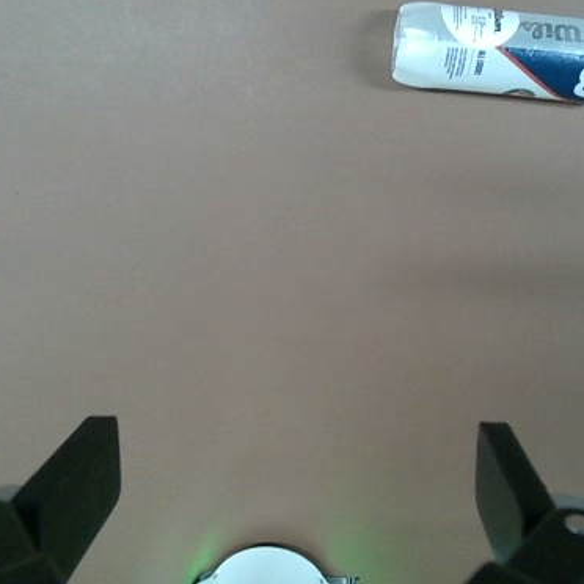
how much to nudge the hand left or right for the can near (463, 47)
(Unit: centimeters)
Compared with the fingertips, the can near (463, 47) sits off to the side by 11.9 centimeters right.
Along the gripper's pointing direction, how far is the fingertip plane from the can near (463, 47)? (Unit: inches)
Moving straight along its axis, the tool tip reaches the level of the can near (463, 47) after 15.0 inches.
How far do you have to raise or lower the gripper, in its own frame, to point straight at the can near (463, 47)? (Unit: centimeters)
For the arm to point straight at the can near (463, 47), its up/down shift in the tool frame is 18.5 centimeters up.
